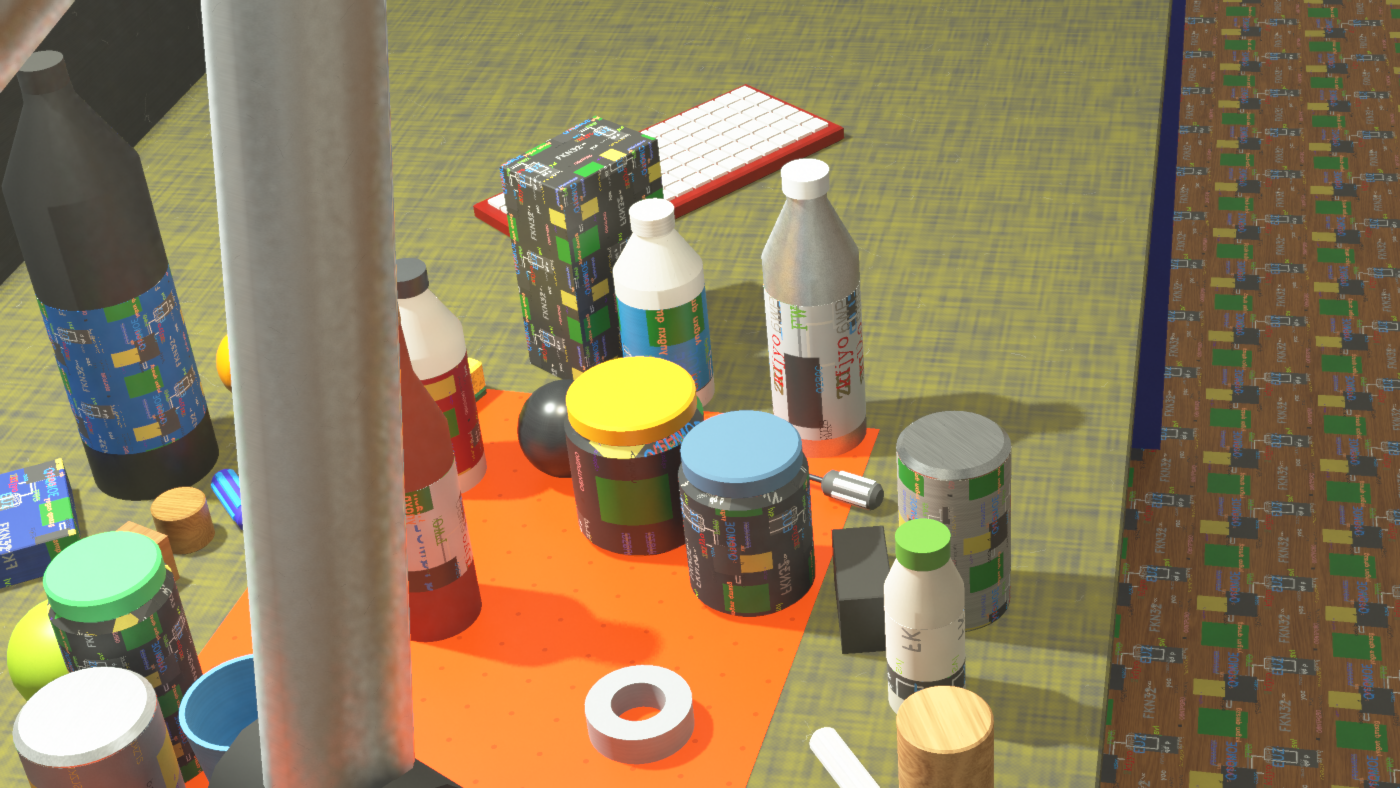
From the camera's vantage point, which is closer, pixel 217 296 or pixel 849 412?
pixel 849 412

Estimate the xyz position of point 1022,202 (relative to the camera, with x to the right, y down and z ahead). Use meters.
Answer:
(0.261, -0.155, 1.619)

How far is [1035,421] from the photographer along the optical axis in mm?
1369

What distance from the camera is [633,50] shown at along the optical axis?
192.4 cm

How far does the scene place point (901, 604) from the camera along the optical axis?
1094 mm

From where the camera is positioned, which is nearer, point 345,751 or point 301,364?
point 301,364

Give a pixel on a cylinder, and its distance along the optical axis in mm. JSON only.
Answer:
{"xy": [183, 519], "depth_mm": 1309}

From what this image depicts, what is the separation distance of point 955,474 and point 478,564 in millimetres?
335

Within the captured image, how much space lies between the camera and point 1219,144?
3385 millimetres

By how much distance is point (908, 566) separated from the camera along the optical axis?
3.557 feet

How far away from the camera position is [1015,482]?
1314 millimetres

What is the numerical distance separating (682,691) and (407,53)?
1.00 meters

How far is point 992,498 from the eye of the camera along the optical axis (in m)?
1.14

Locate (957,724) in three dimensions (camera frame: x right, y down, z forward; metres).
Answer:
(0.134, 0.171, 1.036)

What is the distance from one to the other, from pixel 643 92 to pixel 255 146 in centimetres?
108.6

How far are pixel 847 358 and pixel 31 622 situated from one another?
534 millimetres

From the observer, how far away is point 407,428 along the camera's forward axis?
1150 mm

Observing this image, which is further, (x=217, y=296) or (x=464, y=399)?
(x=217, y=296)
